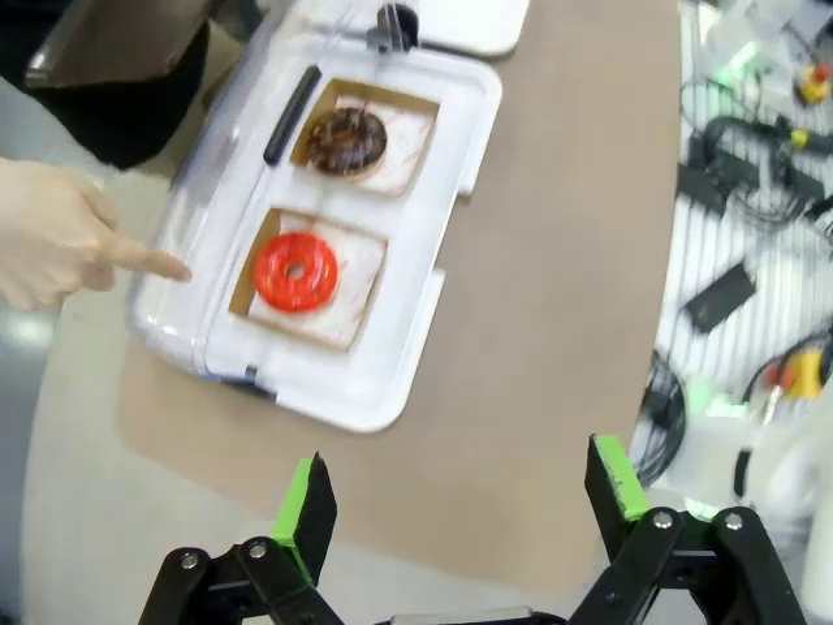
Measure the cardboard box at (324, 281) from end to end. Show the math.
Physical size ≈ 14.4 cm
Endpoints: (247, 257), (371, 296)
Size in pixels = √((371 - 247)² + (296 - 257)²) = 130 px
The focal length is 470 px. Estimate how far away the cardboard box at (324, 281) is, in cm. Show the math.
Distance from the camera = focal length × physical size / size in pixels = 470 × 14.4 / 130 = 52.1 cm
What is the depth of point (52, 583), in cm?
53.5
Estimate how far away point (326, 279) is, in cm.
47.5
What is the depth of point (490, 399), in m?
0.485
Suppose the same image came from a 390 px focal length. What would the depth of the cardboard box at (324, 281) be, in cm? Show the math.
Distance from the camera = focal length × physical size / size in pixels = 390 × 14.4 / 130 = 43.2 cm
